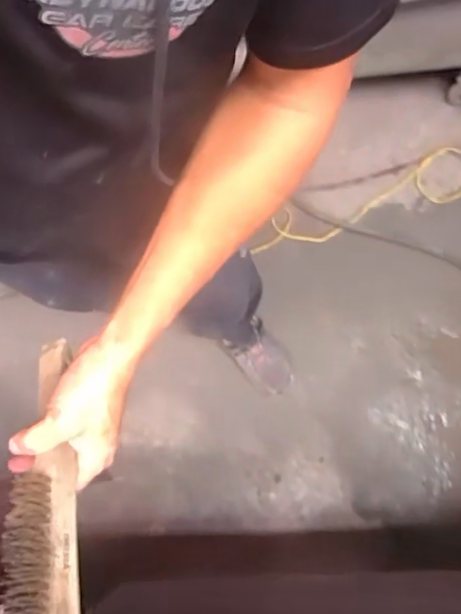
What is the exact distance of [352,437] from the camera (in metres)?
1.294

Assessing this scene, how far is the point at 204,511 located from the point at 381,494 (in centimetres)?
40.6

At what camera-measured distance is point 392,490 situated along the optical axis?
4.260ft

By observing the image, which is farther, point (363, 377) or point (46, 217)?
point (363, 377)

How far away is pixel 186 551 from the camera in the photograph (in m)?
1.273

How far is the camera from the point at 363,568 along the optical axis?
4.067 feet

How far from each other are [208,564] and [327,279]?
2.373ft

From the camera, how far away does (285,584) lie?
1.243 m

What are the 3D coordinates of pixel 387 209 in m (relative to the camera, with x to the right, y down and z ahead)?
(0.396, -0.247, 1.433)

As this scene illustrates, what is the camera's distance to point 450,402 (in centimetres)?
133.2

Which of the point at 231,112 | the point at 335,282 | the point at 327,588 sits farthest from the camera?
the point at 335,282

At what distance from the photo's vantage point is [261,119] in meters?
0.385

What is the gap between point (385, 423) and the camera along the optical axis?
1.325 m

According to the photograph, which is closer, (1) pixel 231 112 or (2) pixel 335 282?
(1) pixel 231 112

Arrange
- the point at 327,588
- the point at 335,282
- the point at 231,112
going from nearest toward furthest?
the point at 231,112 → the point at 327,588 → the point at 335,282

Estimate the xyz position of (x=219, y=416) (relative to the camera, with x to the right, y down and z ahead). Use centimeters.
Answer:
(-2.7, 25.8, 132.0)

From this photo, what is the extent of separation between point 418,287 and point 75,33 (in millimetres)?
1268

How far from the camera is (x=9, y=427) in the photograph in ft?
4.180

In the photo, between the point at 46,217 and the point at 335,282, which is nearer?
the point at 46,217

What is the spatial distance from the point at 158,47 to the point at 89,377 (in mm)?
257

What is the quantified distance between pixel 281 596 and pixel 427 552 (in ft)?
1.078

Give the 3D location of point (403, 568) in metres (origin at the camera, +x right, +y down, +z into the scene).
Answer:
(0.368, 0.559, 1.216)

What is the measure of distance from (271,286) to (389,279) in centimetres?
29.2
